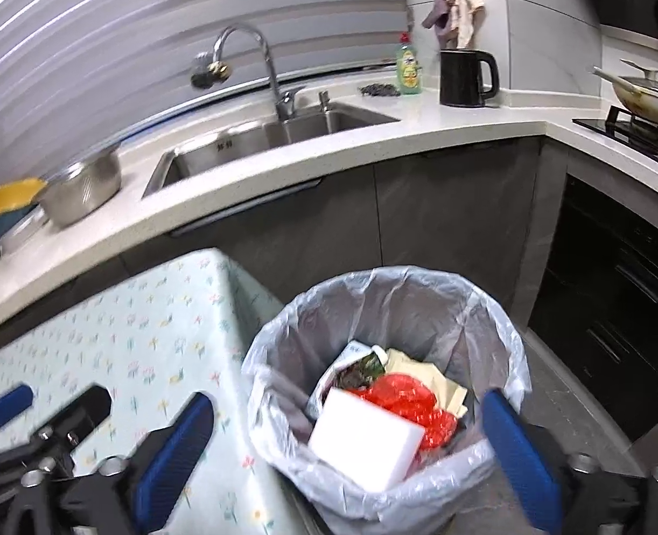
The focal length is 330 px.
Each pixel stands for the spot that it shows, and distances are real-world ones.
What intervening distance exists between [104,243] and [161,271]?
14.5 centimetres

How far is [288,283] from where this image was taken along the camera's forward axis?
70.2cm

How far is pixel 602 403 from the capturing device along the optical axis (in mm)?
730

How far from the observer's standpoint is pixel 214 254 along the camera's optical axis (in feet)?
1.601

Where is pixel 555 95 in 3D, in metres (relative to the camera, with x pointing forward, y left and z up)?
(0.784, -0.706, 0.579)

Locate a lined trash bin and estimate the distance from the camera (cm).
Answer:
[485, 307], 30.1 cm

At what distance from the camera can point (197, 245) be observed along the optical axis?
22.89 inches

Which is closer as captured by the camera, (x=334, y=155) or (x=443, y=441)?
(x=443, y=441)

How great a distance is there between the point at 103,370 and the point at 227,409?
0.659 feet

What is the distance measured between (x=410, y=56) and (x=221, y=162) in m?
0.686

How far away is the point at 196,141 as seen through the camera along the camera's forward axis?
937 mm

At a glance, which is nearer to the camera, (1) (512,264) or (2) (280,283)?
(2) (280,283)

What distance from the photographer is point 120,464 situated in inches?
2.51

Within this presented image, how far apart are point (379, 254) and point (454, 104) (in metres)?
0.476

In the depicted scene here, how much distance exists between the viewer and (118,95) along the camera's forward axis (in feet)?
2.707

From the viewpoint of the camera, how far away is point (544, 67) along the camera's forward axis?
73.4 centimetres

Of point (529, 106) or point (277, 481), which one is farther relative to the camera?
point (529, 106)

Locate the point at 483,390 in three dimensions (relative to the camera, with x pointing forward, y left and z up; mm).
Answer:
(331, -175, -137)

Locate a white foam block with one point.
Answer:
(364, 444)
